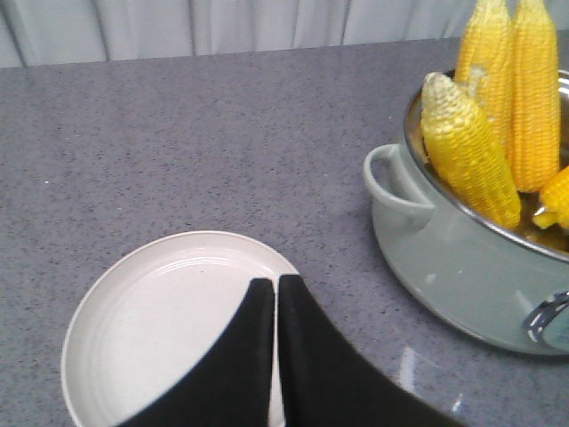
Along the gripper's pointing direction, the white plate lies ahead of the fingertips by 202 mm.
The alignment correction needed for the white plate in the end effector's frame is 102 mm to the left and 158 mm down.
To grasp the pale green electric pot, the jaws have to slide right.
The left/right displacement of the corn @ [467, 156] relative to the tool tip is 131 mm to the right.
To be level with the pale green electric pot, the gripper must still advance 159 mm.
